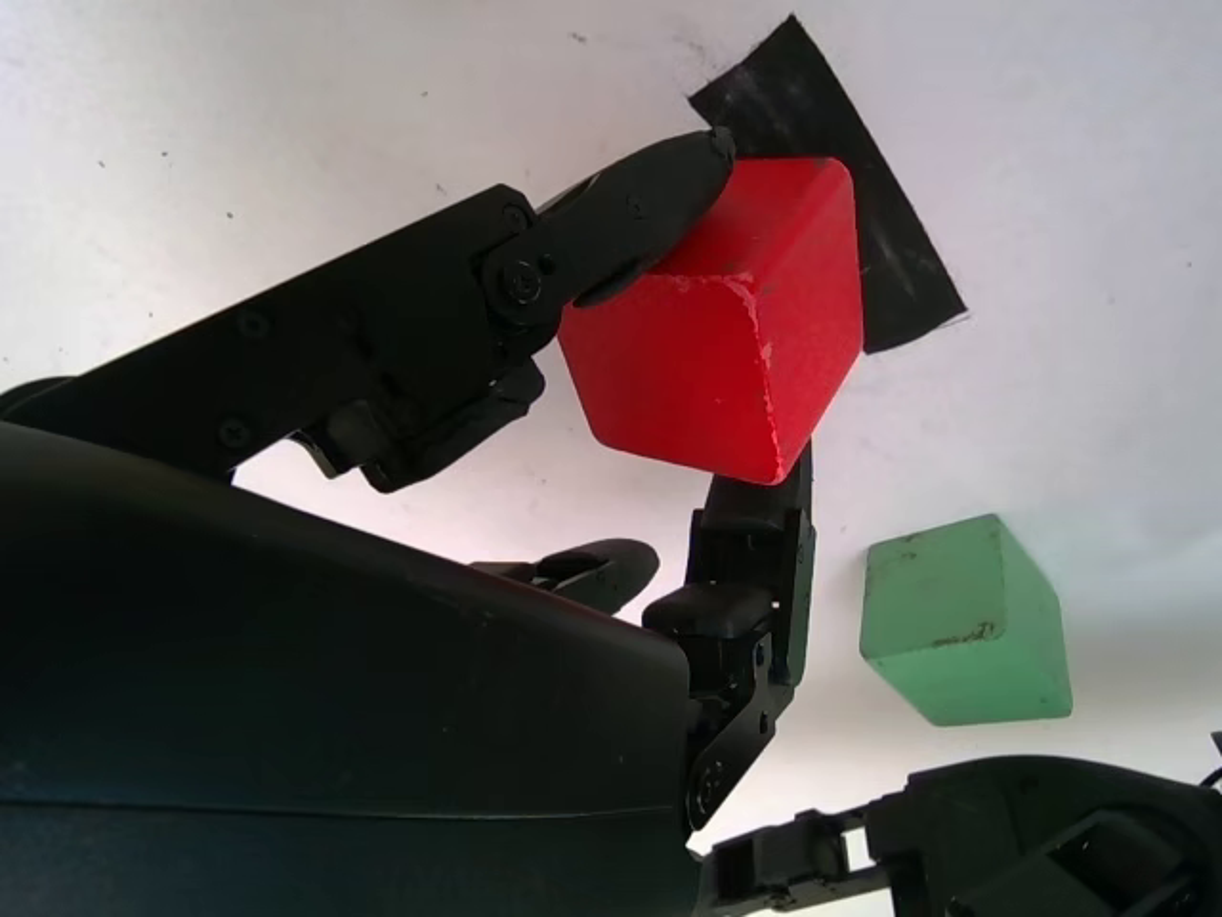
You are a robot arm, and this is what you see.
- Give the depth of the green block seen at (961, 619) relative to the camera. Report lengths in inches.
= 9.3
- Hey, how wide's the green block seen at (961, 619)? Report lengths in inches.
= 2.8
